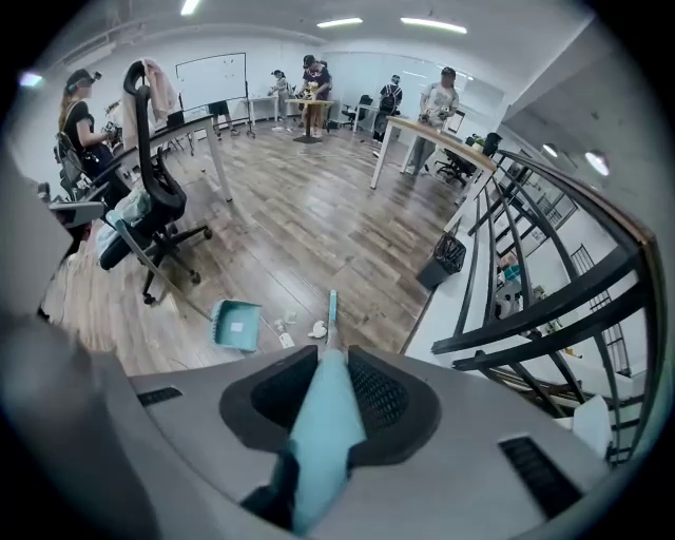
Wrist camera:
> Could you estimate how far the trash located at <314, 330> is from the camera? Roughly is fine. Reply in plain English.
About 30 inches.
